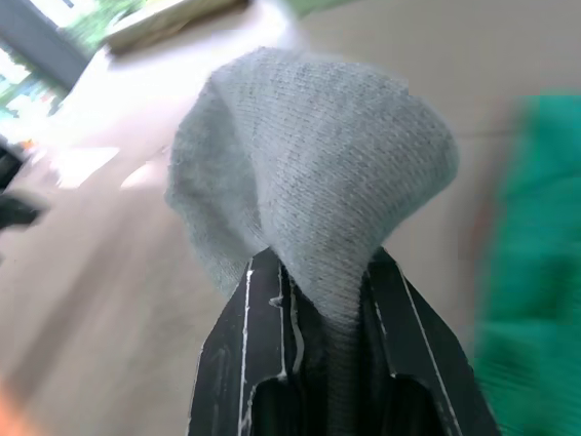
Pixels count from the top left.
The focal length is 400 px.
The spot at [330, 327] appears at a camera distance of 7 centimeters.
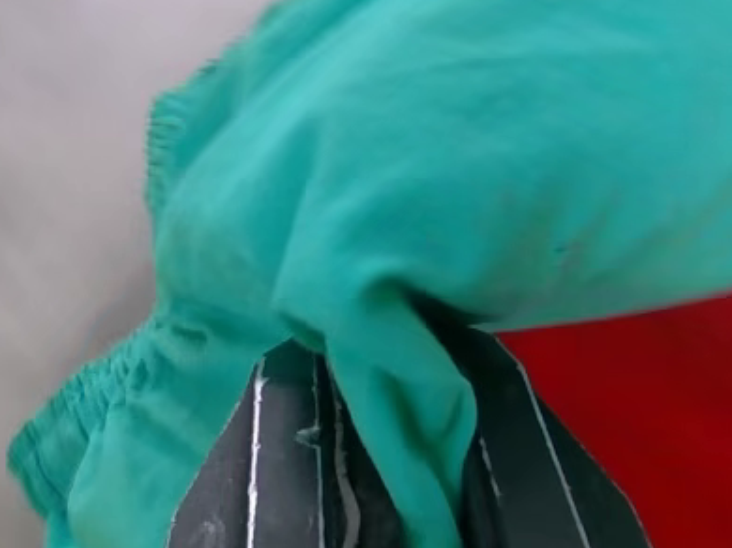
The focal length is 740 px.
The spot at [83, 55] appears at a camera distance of 29 centimeters.
